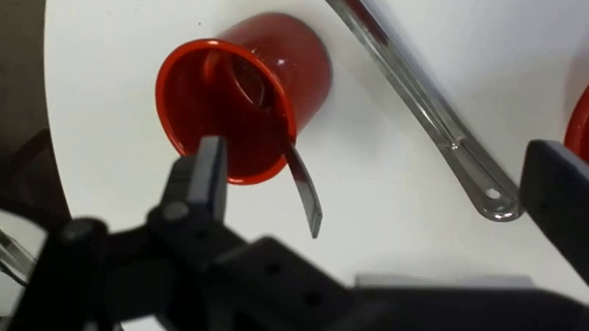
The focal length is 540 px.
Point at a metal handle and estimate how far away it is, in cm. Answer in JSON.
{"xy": [491, 189], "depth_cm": 33.7}
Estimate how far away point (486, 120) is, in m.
0.326
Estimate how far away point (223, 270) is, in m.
0.092
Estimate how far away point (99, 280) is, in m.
0.095
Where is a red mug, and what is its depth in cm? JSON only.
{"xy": [244, 80], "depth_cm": 38.4}
